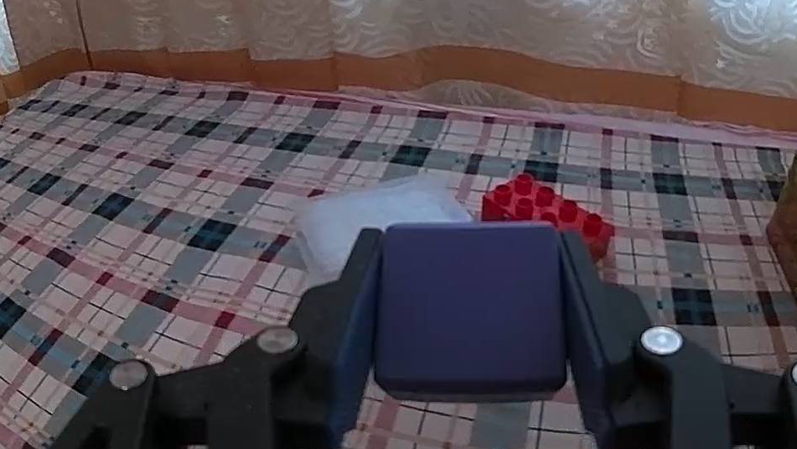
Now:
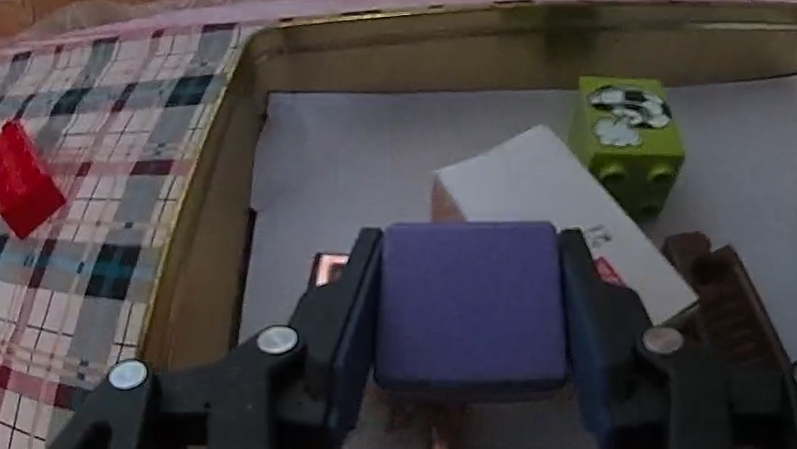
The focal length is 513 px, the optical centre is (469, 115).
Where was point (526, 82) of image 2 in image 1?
out of view
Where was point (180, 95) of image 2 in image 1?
[664, 186]
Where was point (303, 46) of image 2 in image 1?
out of view
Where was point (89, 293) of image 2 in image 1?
[681, 323]
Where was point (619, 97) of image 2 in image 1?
out of view
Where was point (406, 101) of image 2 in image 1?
out of view
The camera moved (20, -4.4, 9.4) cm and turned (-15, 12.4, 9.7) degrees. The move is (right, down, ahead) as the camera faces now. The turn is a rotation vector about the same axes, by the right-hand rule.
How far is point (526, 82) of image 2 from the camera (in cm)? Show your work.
In image 1: out of view, so can't triangulate
Depth by eye ≈ 21.4 cm
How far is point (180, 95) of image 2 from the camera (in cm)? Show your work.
In image 1: (664, 186)
Lens distortion: too large to triangulate
Depth by eye ≈ 22.9 cm
